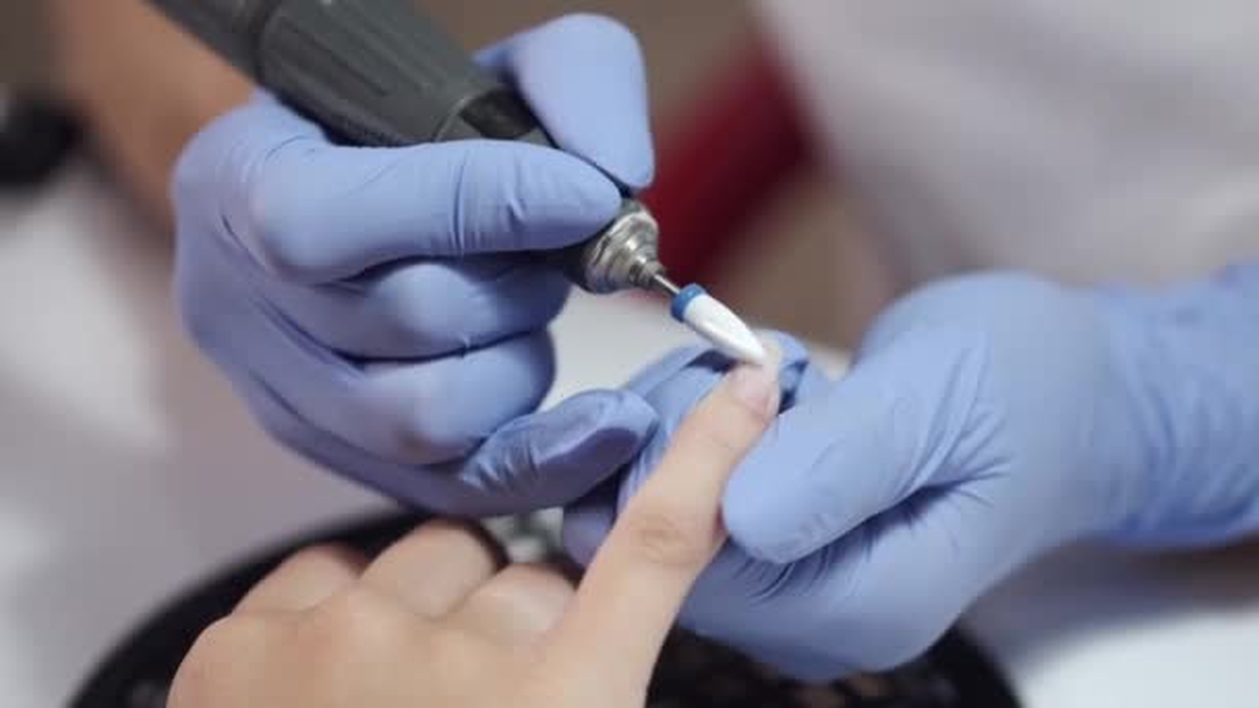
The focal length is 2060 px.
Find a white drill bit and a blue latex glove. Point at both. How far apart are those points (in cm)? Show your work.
White drill bit: at (715, 323), depth ≈ 44.2 cm
Blue latex glove: at (419, 282), depth ≈ 45.5 cm
Difference across the image ≈ 6.5 cm
Depth difference = 45.5 - 44.2 = 1.3 cm
Straight-line distance = sqrt(difference across the image^2 + depth difference^2) = sqrt(6.5^2 + 1.3^2) = 6.6 cm
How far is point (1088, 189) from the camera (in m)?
0.624
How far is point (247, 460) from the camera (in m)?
0.599
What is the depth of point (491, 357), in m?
0.474
